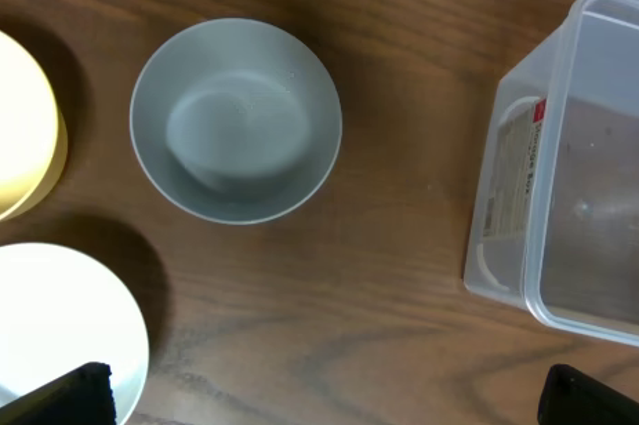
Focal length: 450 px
Q: The container seen at [628, 269] doesn't move. Which way, right or left, does the pale grey bowl seen at [236, 109] need to travel in the image to reach it?
A: right
Q: Should the white bowl seen at [28, 313] be slid right or left to be centred horizontally, assuming the camera doesn't move?
A: right
Q: In the image, does the pale grey bowl seen at [236, 109] appear up or down from the white bowl seen at [28, 313]?
A: up
Q: From the pale grey bowl seen at [236, 109], is the container seen at [628, 269] down or up in the frame?
A: down
Q: moving the gripper 50 cm forward: do the fingertips end up past the container seen at [628, 269]? Return a boolean.
A: true
